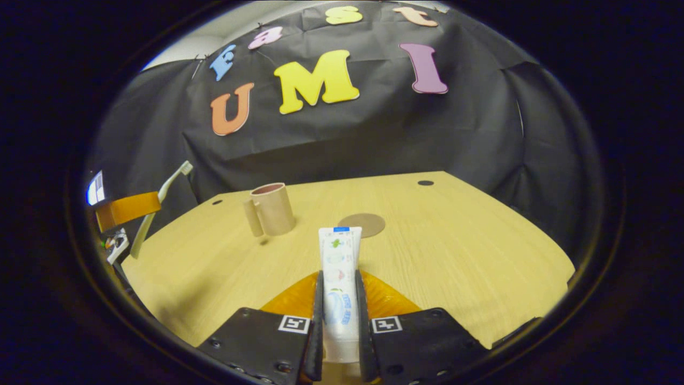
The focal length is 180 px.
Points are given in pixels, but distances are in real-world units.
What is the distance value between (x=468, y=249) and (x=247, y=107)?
39.95 inches

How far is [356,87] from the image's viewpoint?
0.564 meters

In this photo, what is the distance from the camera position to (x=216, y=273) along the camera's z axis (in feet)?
0.680

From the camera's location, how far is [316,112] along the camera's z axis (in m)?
0.639

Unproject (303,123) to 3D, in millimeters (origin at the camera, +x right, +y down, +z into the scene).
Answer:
(-161, -327, 663)

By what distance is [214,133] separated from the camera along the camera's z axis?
2.479ft

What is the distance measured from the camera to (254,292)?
0.573 ft

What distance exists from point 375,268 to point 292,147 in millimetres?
650

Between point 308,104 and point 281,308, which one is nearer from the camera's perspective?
point 281,308

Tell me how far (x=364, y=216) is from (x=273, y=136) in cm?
60.2

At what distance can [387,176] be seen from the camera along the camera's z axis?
0.660 meters

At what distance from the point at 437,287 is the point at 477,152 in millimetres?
655

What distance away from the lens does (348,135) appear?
650 millimetres

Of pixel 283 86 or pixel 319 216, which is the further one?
pixel 283 86

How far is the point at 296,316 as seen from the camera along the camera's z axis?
73 millimetres

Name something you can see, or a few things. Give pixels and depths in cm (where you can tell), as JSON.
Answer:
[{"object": "round coaster", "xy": [362, 224]}, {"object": "toothpaste tube", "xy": [338, 279], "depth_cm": 12.2}]

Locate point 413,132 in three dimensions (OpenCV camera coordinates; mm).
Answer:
(273, -266, 589)

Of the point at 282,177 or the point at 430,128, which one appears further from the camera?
the point at 282,177
